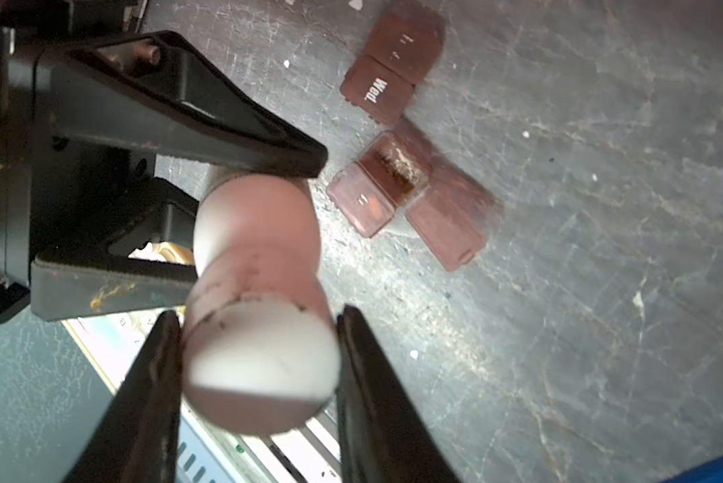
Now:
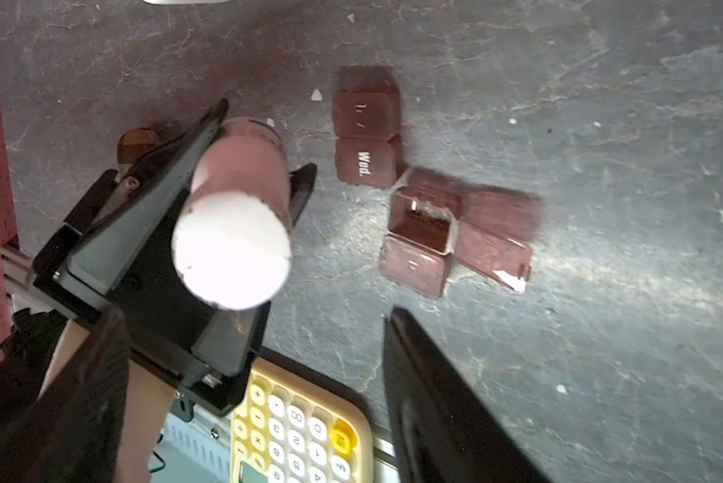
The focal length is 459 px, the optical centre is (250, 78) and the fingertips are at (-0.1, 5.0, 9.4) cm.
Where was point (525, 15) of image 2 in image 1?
[602, 54]
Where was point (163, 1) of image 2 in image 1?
out of view
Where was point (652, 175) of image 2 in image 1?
[607, 240]
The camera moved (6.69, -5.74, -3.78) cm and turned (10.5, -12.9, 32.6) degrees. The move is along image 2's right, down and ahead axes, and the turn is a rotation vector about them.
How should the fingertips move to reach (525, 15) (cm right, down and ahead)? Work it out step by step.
Same point in image 1: (602, 54)
Lens distortion: small
With the camera's turn undone = (602, 54) rotated by (-10.5, 12.9, -32.6) degrees = (716, -115)
Disparity in x = 716 - 525 = 191 px
Pixels from centre = 716 - 250 = 466 px
Depth = (focal length * move right - pixels from centre * move ahead) / disparity = (459 * 6.69 - 466 * (-3.78)) / 191 = (3070.71 - (-1761.48)) / 191 = 4832.19 / 191 = 25.3 cm
Right of the camera ~ 15.2 cm
Down from the camera ~ -3.2 cm
From the fingertips = (right, down, depth) - fingertips = (15.2, -3.2, 25.3) - (-0.1, 5.0, 9.4) = (15.3, -8.2, 15.9) cm
Between the fingers? no
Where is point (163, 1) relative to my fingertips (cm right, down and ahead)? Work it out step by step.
Same point in image 1: out of view, so can't triangulate
Estimated depth ~ 30.5 cm
Right of the camera ~ -5.8 cm
Down from the camera ~ -4.8 cm
From the fingertips = (right, down, depth) - fingertips = (-5.8, -4.8, 30.5) - (-0.1, 5.0, 9.4) = (-5.7, -9.8, 21.1) cm
Between the fingers? no
